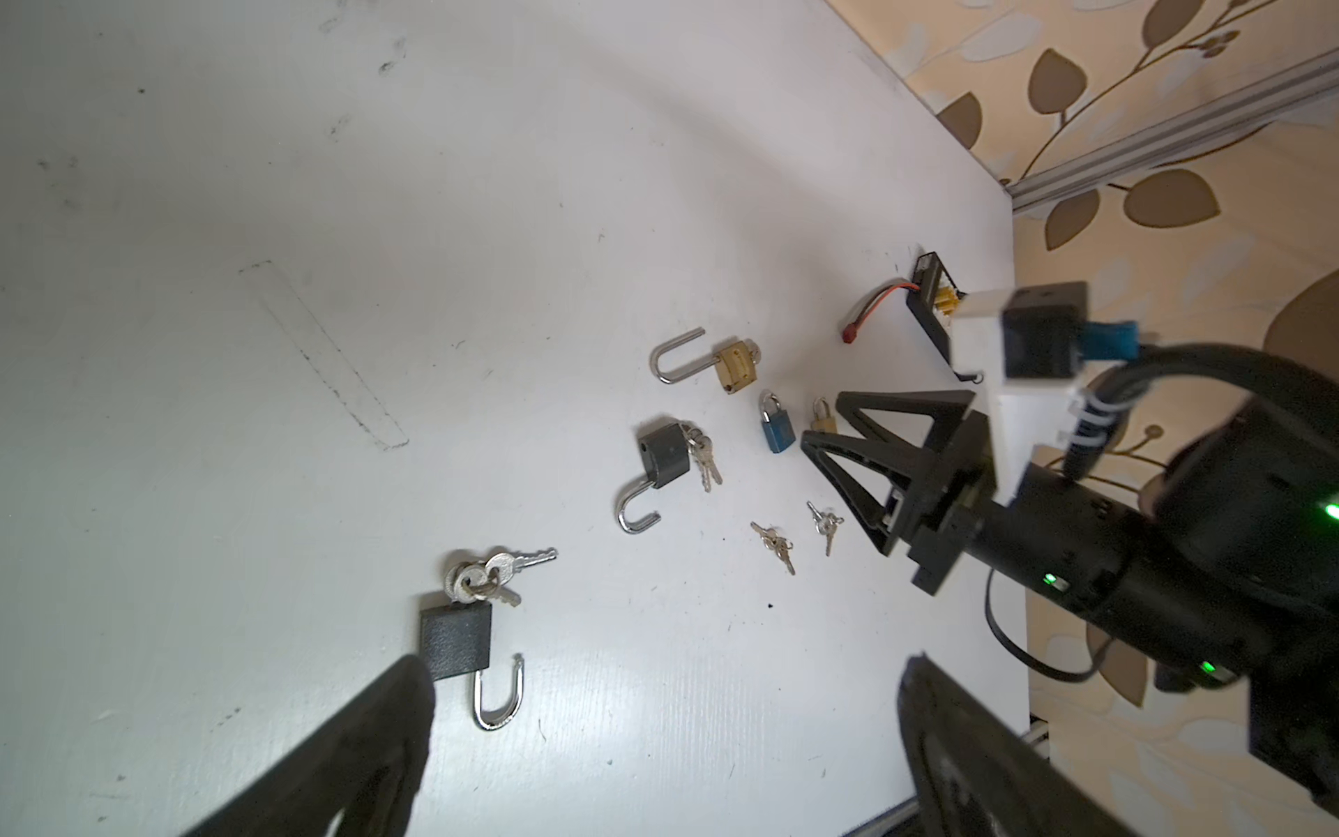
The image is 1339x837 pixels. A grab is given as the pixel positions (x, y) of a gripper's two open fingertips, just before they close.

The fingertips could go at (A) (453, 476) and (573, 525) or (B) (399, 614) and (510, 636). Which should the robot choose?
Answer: B

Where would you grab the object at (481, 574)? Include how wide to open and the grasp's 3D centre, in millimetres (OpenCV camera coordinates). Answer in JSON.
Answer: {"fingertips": [[455, 690], [471, 534]], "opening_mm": 68, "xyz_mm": [-100, 88, 228]}

